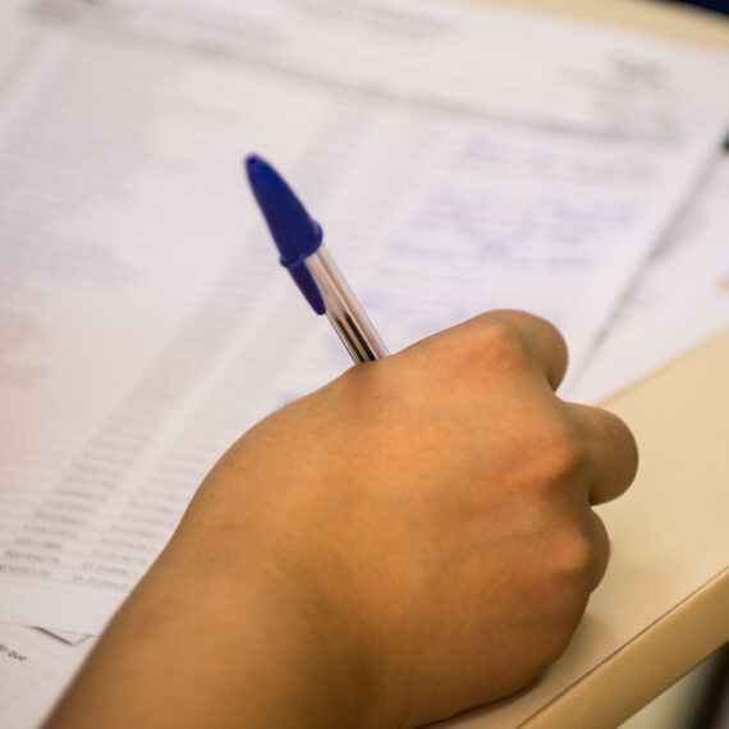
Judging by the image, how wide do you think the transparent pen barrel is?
About 8 mm
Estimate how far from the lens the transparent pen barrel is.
About 357 mm
